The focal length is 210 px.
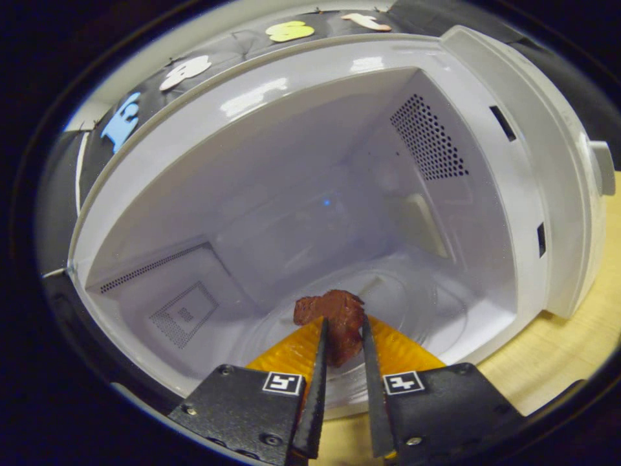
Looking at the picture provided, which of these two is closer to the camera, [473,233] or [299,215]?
[473,233]

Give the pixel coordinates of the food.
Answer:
(332, 317)

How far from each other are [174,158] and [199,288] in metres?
0.224

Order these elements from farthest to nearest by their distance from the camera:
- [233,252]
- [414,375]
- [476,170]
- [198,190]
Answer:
1. [233,252]
2. [198,190]
3. [476,170]
4. [414,375]

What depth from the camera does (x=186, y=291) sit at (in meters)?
0.229

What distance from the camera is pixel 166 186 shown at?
120mm

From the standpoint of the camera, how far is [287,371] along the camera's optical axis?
2.86 inches

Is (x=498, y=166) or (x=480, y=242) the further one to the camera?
(x=480, y=242)

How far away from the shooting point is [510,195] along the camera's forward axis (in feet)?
0.229

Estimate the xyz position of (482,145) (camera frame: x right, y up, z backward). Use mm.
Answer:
(83, 51, -67)

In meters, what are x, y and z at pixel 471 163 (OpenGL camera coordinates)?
(0.085, 0.044, -0.081)

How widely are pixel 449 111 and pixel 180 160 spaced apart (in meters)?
0.154

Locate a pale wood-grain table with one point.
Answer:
[576, 343]

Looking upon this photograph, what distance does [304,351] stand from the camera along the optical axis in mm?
91

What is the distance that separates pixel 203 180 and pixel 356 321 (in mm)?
166

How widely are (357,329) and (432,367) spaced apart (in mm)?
59

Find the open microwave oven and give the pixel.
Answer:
(524, 195)

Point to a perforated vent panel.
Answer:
[428, 139]

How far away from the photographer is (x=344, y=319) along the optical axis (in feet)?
0.413

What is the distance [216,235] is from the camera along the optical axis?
333mm

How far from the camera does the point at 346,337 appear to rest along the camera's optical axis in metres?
0.111
